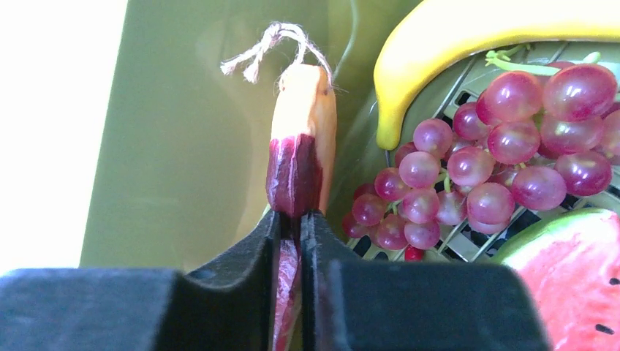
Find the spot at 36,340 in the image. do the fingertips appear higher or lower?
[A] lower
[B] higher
[B]
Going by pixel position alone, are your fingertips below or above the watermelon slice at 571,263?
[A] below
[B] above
[B]
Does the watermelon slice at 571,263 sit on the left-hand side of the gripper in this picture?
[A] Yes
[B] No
[B]
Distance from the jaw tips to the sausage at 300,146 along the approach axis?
0.3in
